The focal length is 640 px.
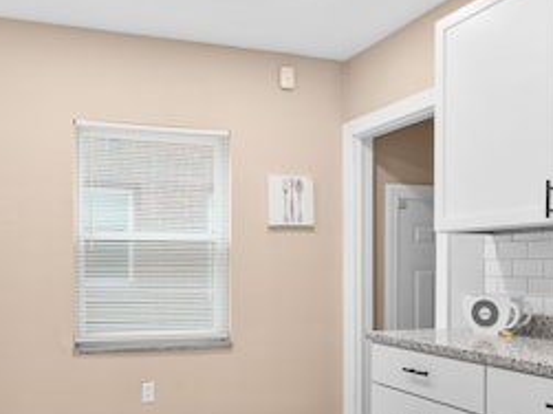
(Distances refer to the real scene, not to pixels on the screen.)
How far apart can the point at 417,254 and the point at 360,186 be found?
2.35ft

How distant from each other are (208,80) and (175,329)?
1.54 m

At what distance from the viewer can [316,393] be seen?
4112 millimetres

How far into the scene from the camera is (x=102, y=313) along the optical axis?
142 inches

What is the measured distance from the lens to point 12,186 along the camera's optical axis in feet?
11.3

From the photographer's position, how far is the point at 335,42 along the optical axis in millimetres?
4085

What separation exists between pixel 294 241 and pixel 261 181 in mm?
439

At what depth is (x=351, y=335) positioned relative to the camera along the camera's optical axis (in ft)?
13.7

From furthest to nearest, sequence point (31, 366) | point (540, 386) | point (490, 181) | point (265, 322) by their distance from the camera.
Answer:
point (265, 322)
point (31, 366)
point (490, 181)
point (540, 386)

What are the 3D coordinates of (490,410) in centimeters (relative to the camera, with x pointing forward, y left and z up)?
(209, -68, -66)

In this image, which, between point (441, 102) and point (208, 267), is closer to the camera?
point (441, 102)

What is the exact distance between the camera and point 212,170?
399 cm

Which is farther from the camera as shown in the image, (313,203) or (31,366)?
(313,203)

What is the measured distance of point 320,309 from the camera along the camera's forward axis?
4.19m

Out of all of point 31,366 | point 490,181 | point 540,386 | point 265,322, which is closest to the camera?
point 540,386

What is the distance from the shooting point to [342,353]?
421cm

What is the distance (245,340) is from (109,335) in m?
0.85

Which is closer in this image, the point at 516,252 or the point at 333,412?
the point at 516,252

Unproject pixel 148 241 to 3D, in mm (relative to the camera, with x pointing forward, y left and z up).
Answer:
(3775, 780, -214)

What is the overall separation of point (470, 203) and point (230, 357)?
1839 mm

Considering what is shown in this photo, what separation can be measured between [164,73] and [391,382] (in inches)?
89.8

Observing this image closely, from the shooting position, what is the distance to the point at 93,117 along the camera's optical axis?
3647mm

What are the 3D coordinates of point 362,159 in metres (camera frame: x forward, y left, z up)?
(4.27, -0.53, 0.29)
